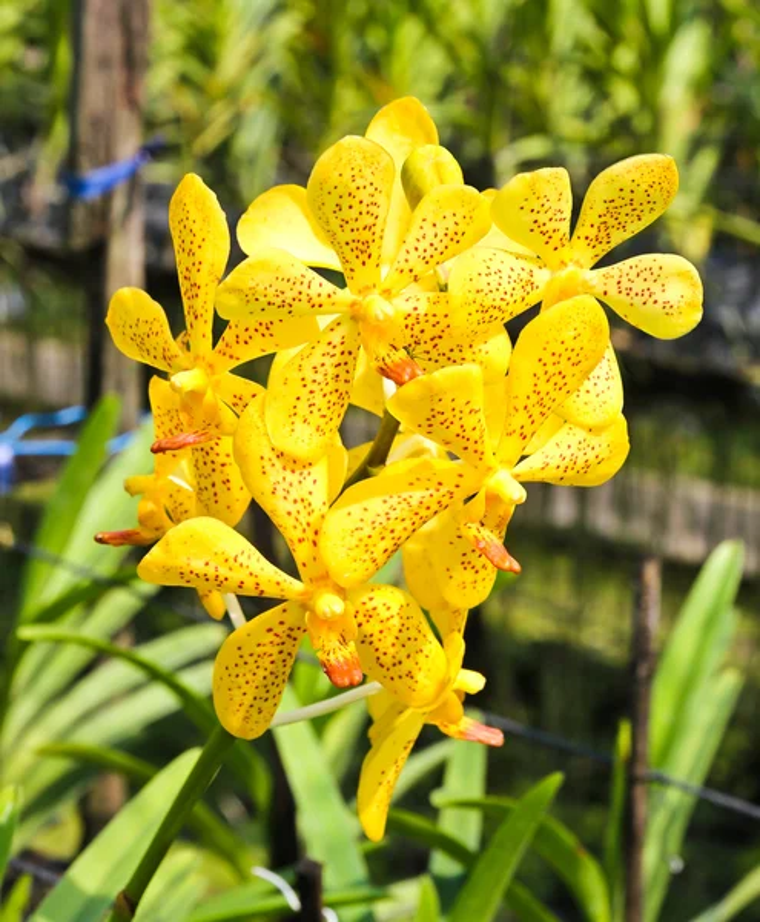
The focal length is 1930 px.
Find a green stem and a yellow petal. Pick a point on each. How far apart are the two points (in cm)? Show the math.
Green stem: pixel (172, 824), depth ~ 41.5 cm
Yellow petal: pixel (284, 489), depth ~ 40.9 cm
Offset in the image plane ~ 7.6 cm
Depth offset = 41.5 - 40.9 = 0.6 cm
Total distance = sqrt(offset in the image plane**2 + depth offset**2) = sqrt(7.6**2 + 0.6**2) = 7.6 cm
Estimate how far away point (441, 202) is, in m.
0.398
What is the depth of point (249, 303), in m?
0.400
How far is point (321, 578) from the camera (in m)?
0.413
